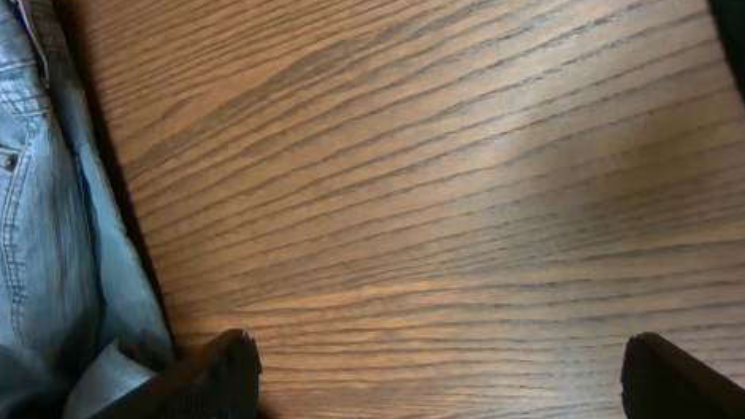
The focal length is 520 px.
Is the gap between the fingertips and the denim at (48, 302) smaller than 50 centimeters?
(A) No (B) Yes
B
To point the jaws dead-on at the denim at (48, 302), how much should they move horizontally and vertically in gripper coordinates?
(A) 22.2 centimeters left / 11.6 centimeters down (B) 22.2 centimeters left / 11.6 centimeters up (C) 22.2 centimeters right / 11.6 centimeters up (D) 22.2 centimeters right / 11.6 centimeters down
A
